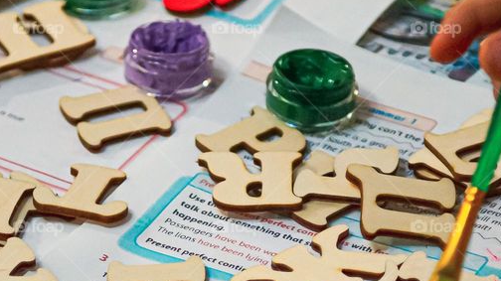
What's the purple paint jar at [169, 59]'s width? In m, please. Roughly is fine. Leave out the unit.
0.03
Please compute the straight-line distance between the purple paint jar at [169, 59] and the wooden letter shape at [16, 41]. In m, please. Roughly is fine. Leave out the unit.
0.06
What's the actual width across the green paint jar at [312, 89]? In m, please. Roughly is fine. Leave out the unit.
0.03
